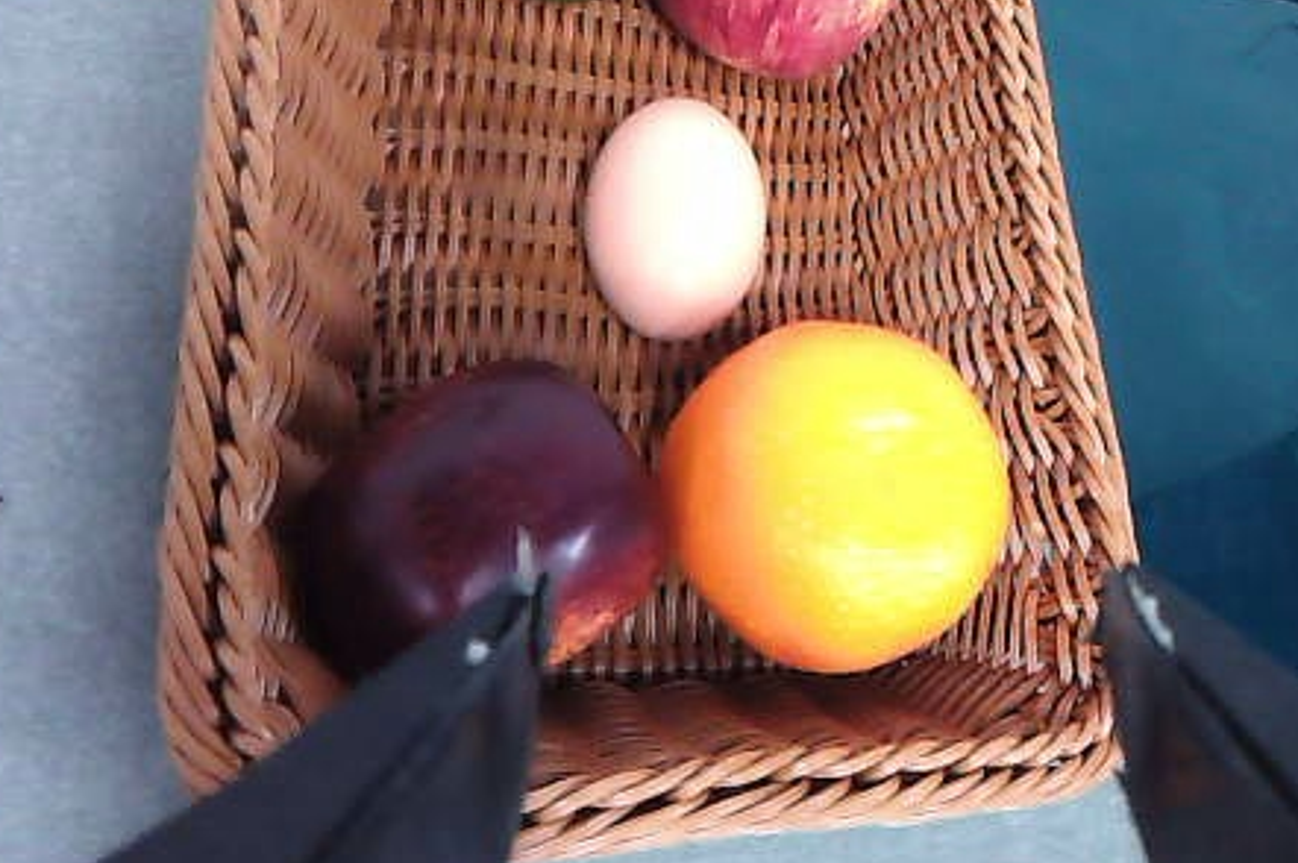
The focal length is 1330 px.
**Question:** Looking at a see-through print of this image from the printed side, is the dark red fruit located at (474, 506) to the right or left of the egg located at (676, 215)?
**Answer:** left

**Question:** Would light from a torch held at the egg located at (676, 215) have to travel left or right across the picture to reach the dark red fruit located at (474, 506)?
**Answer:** left

